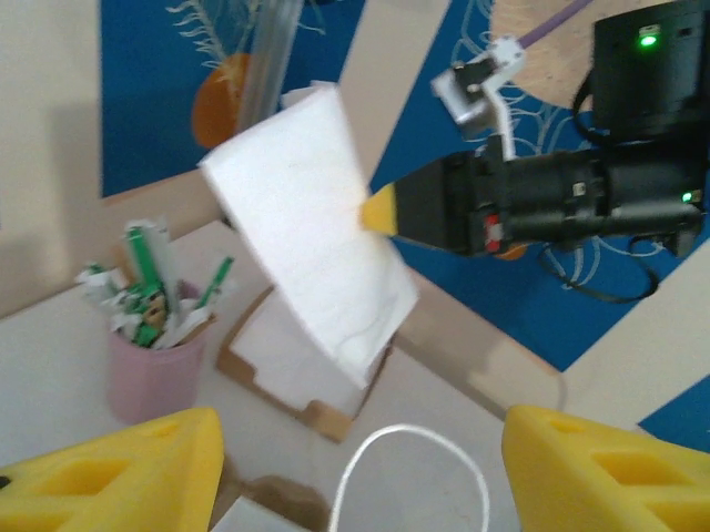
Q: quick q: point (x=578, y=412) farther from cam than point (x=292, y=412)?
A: Yes
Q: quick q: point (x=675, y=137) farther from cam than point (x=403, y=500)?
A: No
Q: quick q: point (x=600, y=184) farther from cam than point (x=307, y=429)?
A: No
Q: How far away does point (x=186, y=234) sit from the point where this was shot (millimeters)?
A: About 792 mm
